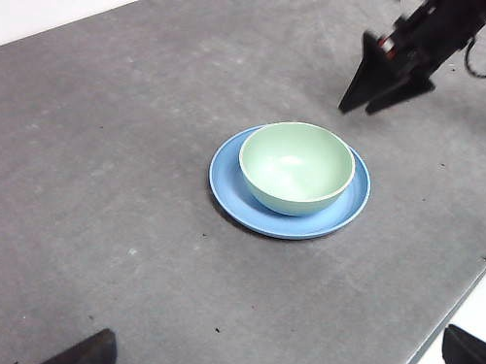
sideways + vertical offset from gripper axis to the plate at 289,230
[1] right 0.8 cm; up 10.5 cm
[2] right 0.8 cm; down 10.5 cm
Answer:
[2]
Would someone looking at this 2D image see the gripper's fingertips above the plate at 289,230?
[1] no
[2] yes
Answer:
[1]
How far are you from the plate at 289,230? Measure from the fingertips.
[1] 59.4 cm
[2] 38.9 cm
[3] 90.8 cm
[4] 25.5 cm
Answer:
[2]
